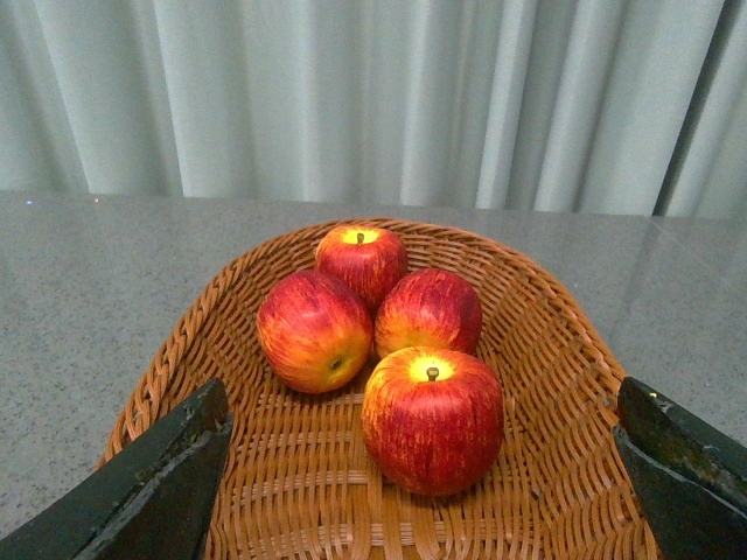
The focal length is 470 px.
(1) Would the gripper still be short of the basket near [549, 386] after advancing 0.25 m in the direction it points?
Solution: no
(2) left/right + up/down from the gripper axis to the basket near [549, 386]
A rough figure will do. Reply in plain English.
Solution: Adjust 0.09 m to the right and 0.12 m down.
